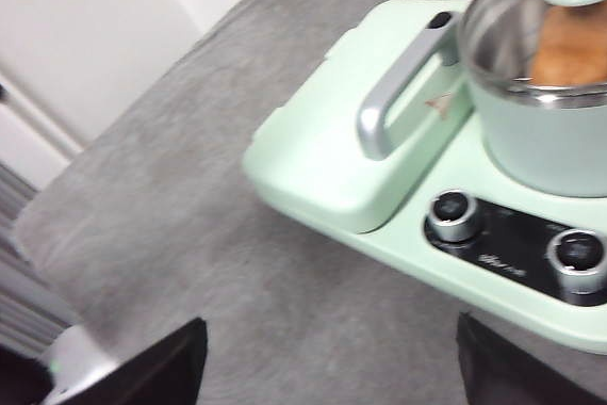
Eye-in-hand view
Operator: State the gripper-frame displacement from the fingertips to the side handle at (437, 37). Give it in centimetres.
Robot: right 8.0 cm, up 6.7 cm, forward 28.6 cm
Operator: Where's the lid at (498, 31) relative to the claw, left or right?
Robot: right
